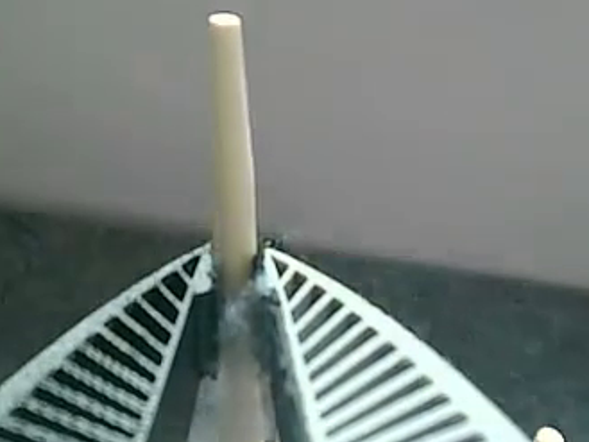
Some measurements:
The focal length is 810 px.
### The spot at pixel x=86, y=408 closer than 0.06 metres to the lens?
nope

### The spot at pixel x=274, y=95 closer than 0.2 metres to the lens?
nope

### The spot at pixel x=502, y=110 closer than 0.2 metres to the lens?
nope

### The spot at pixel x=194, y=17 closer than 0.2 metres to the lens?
nope

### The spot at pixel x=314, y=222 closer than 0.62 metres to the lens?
yep

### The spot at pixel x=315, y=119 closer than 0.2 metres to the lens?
nope

